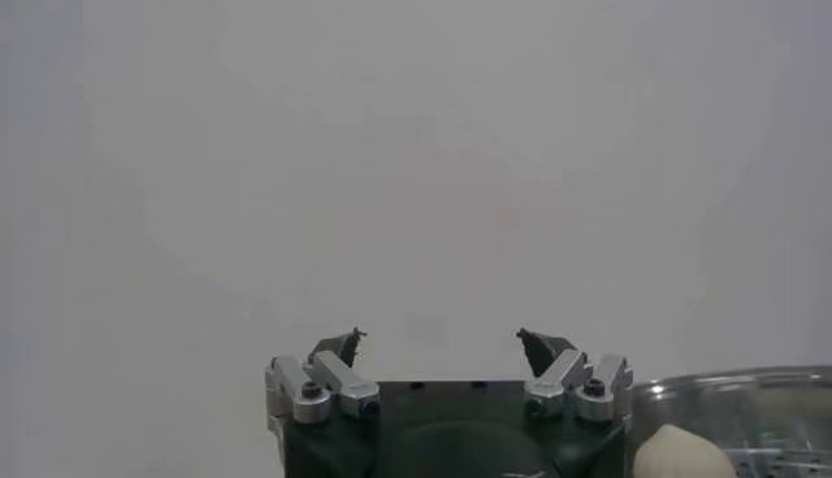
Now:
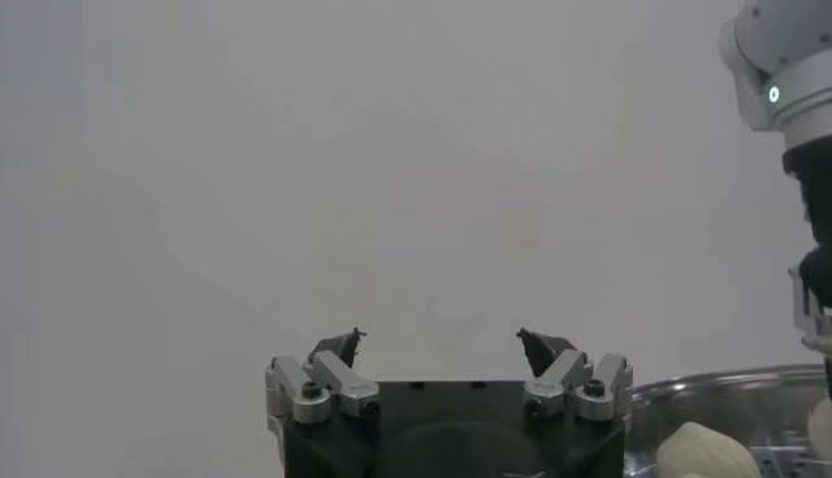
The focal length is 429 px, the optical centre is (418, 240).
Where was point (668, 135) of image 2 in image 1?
[656, 137]
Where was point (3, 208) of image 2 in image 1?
out of view
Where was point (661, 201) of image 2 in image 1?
[647, 203]
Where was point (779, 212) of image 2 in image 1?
[764, 215]
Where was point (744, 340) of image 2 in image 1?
[727, 343]
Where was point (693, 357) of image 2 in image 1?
[677, 359]
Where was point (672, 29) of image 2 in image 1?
[661, 31]
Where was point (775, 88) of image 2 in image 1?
moved
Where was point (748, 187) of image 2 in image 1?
[733, 190]
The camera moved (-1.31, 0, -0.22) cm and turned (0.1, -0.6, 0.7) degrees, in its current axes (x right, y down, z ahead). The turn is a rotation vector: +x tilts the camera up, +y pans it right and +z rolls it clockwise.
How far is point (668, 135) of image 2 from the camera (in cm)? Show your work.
In image 1: (656, 137)
Lens distortion: small
With the camera's turn undone = (656, 137) rotated by (-0.1, 0.6, -0.7) degrees = (661, 134)
Shift in x = 661 - 668 = -7 px, too small to triangulate
Depth ≈ 60.5 cm
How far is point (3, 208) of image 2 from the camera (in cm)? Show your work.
In image 1: out of view, so can't triangulate
Depth ≈ 55.8 cm
